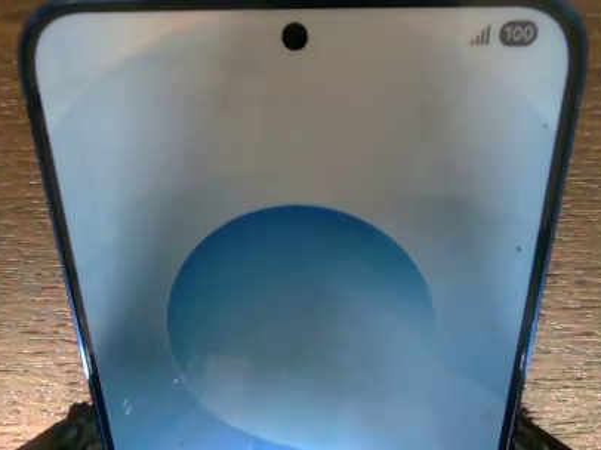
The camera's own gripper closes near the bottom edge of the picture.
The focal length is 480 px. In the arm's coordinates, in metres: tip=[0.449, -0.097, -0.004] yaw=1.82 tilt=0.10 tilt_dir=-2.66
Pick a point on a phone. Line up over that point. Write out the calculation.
Phone: pixel (302, 150)
Spot straight below the gripper: (309, 437)
Error right in the picture ≈ 0.000 m
Error up in the picture ≈ 0.056 m
Picture right, in the arm's axes = (cos(yaw), sin(yaw)) = (cos(1.82), sin(1.82)) = (-0.247, 0.969)
Picture up, in the arm's axes = (-sin(yaw), cos(yaw)) = (-0.969, -0.247)
Move = error right * picture right + error up * picture up = 0.000 * (-0.247, 0.969) + 0.056 * (-0.969, -0.247) = (-0.054, -0.014) m
New position = tip + move = (0.449, -0.097) + (-0.054, -0.014) = (0.395, -0.111) m
Distance to move = sqrt((-0.054)^2 + (-0.014)^2) = 0.056 m
Already lined up (within 0.02 m)? 0.056 >= 0.02, so no
